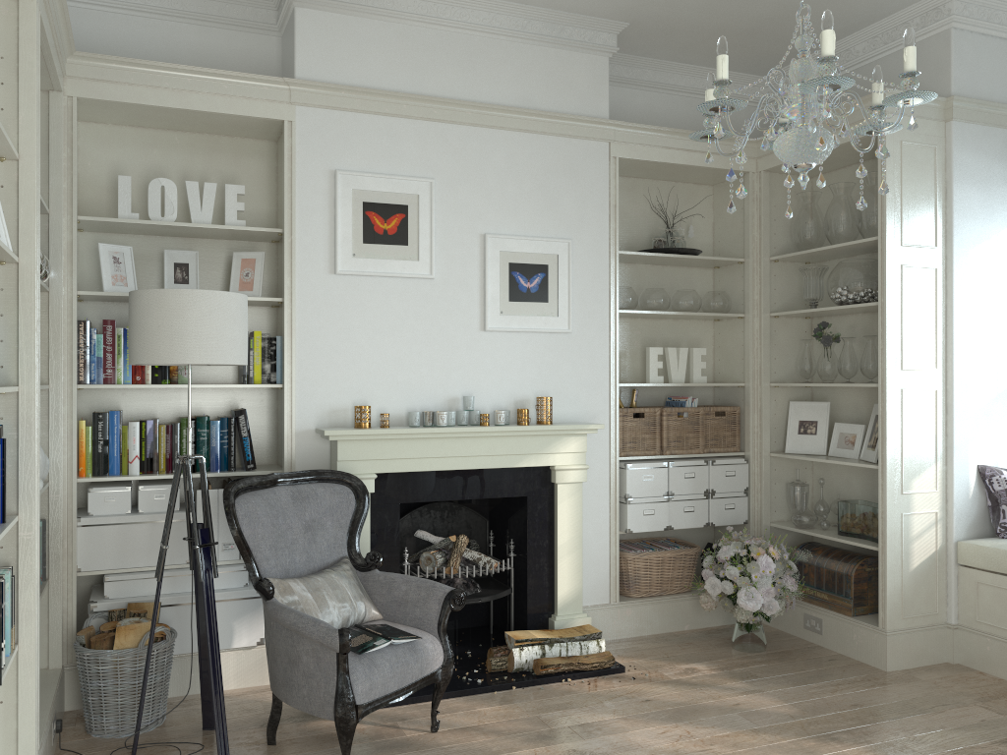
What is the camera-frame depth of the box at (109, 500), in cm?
399.1
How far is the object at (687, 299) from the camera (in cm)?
514.3
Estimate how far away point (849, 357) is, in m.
4.710
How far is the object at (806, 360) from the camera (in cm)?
505.9
